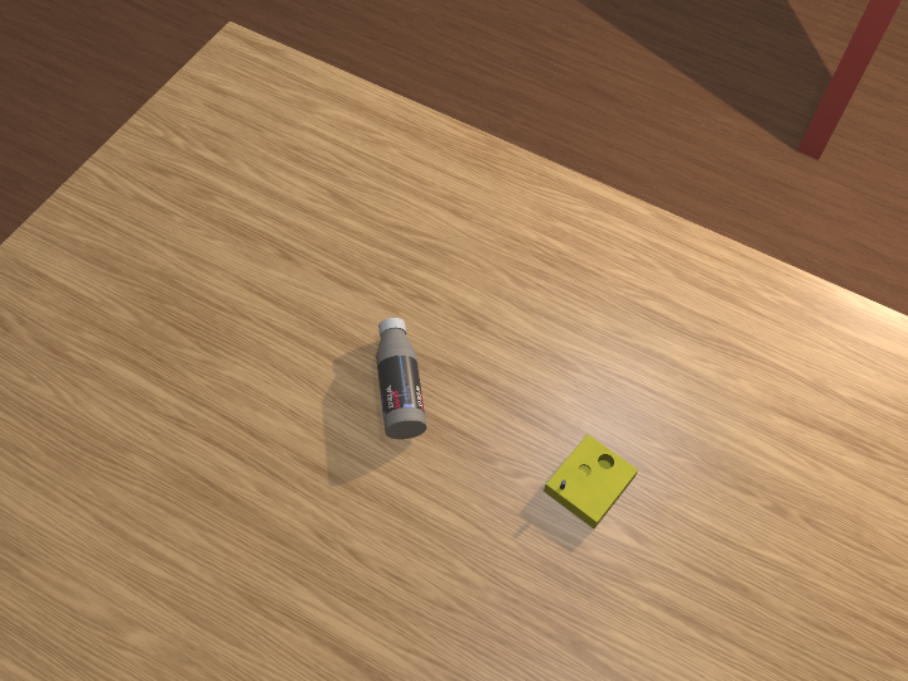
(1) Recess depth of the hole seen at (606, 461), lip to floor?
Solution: approx. 1.6 centimetres
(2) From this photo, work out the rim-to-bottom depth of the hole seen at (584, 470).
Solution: approx. 0.3 centimetres
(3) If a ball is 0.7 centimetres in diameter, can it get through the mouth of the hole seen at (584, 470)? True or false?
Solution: true
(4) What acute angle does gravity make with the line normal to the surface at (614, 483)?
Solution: approx. 1 degree
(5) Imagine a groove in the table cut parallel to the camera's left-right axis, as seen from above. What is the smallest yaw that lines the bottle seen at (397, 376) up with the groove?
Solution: approx. 82 degrees
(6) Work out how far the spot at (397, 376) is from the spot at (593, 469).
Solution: approx. 22.7 centimetres
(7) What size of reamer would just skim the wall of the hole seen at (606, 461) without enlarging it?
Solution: approx. 1.7 centimetres
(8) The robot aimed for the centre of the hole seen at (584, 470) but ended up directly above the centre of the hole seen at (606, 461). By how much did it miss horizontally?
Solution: approx. 2.6 centimetres
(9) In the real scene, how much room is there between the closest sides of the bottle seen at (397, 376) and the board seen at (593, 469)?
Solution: approx. 13.7 centimetres
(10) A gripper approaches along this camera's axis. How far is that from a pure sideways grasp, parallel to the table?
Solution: approx. 59 degrees
